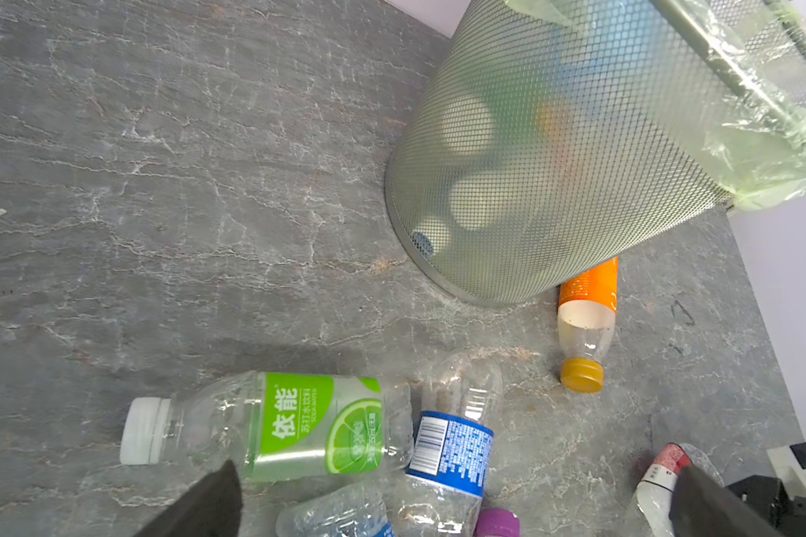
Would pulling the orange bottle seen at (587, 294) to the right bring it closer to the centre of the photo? no
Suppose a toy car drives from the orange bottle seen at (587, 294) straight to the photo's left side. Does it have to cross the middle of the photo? yes
